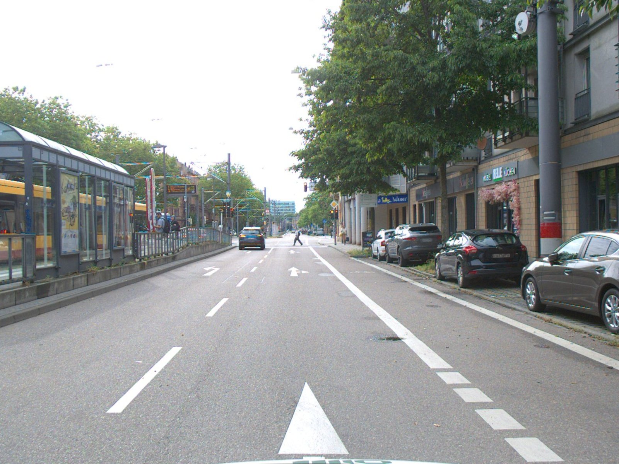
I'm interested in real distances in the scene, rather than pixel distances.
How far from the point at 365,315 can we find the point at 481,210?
67.9 ft

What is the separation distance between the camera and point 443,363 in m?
6.98

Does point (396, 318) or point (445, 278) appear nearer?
point (396, 318)

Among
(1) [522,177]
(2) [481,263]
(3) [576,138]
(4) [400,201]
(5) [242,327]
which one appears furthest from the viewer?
(4) [400,201]

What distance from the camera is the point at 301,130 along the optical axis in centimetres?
3788

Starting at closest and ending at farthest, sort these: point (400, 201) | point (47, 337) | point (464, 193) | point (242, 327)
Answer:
1. point (47, 337)
2. point (242, 327)
3. point (464, 193)
4. point (400, 201)

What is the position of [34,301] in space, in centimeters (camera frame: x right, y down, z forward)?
(-513, 123, 1164)

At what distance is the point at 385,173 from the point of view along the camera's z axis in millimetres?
39985

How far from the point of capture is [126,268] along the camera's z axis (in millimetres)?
18811

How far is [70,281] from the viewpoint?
14.0 m

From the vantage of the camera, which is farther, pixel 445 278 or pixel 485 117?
pixel 485 117

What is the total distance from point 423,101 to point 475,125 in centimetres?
208

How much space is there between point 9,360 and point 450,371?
4.91m

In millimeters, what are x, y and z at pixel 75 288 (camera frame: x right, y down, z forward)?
(-5317, 1218, 14176)

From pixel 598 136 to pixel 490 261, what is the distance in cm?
610

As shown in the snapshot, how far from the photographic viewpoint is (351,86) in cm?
2066

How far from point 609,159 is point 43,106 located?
70567mm

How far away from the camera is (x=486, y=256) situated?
51.7ft

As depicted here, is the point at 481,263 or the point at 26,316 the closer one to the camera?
the point at 26,316

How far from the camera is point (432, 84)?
19172 mm

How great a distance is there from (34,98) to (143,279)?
2469 inches

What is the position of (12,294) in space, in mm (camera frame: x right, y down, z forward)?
(-5260, 1050, 11088)

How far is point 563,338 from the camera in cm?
866
